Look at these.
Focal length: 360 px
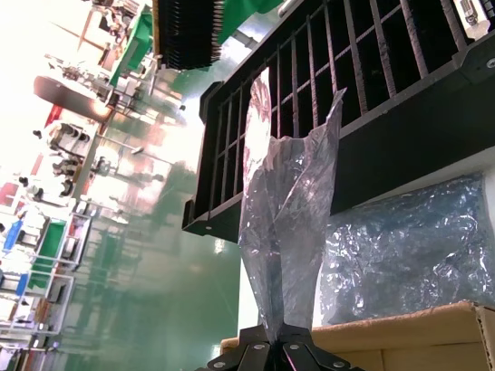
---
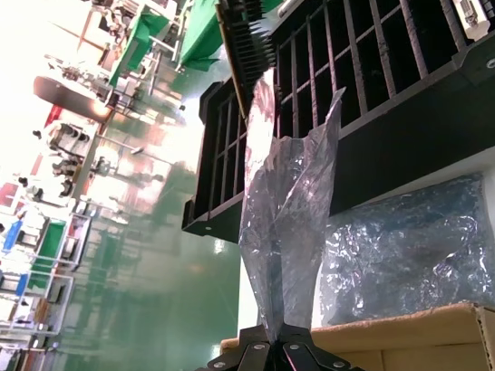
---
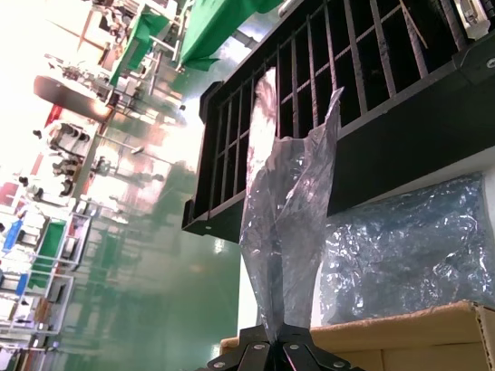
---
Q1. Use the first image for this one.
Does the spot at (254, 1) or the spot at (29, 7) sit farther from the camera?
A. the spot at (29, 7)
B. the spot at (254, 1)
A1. A.

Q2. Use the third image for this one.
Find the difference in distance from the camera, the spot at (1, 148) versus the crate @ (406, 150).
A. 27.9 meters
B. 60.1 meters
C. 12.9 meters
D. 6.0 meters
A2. D.

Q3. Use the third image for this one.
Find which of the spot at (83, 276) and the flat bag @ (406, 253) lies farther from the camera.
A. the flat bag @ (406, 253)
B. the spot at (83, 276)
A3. B.

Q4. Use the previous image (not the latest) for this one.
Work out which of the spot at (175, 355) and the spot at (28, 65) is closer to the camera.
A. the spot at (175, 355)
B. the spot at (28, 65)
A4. A.

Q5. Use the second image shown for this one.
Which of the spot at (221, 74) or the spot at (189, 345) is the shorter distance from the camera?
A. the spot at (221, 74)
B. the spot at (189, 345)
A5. B.

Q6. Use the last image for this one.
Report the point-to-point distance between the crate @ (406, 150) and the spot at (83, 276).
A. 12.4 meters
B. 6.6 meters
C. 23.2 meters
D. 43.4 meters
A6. B.

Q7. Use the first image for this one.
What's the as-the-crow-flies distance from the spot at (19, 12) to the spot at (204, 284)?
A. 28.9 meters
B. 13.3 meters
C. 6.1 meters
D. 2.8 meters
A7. C.

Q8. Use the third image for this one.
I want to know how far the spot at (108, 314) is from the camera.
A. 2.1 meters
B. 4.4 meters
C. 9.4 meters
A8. B.

